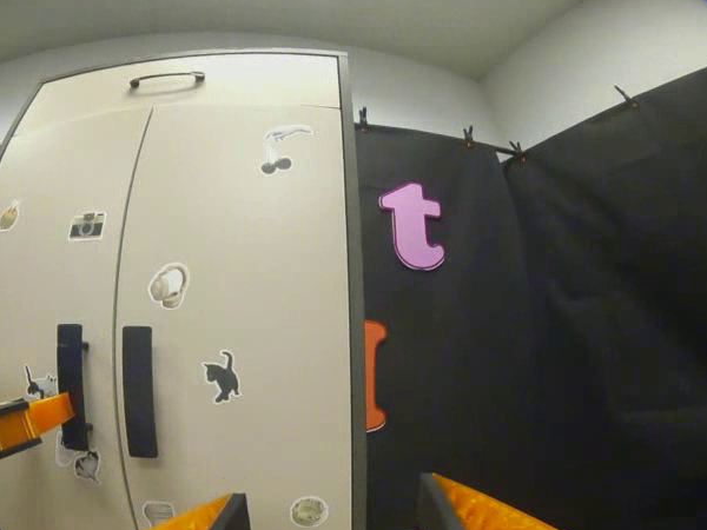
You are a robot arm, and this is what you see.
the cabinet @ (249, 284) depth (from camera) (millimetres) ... 422
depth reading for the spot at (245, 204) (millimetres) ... 455
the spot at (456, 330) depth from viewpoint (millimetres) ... 1155
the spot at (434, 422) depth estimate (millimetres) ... 1047
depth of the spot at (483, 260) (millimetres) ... 1262
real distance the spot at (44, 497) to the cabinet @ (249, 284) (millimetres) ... 421
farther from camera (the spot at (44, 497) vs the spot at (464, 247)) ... spot at (464, 247)
